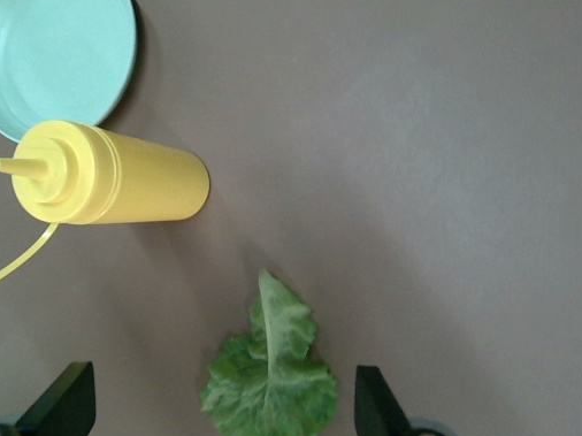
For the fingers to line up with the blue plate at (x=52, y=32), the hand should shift 19.4 cm to the left.
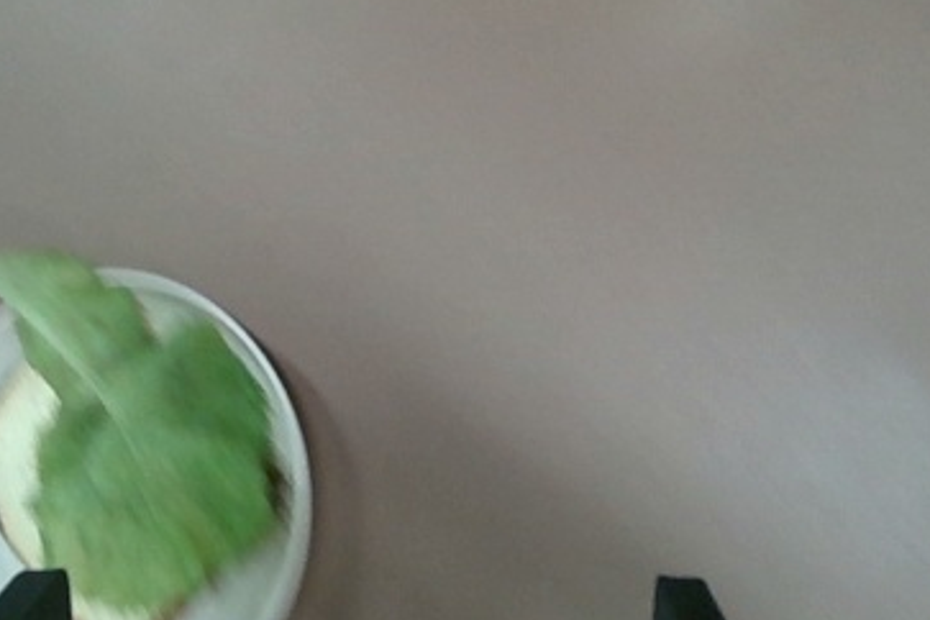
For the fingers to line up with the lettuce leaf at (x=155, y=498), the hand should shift 9.9 cm to the left.
